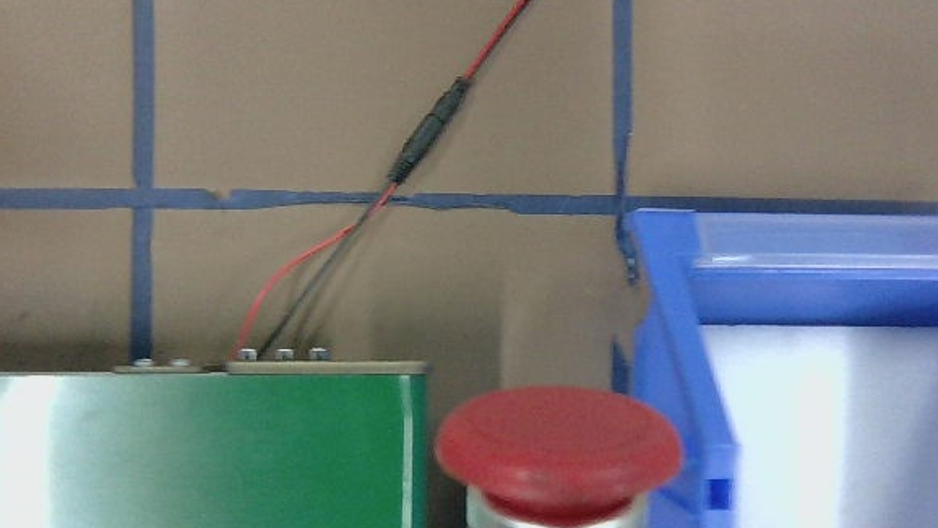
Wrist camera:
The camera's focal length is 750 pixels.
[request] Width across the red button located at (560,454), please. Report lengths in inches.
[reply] roughly 1.6 inches
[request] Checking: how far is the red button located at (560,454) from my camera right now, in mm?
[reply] 121 millimeters, roughly.
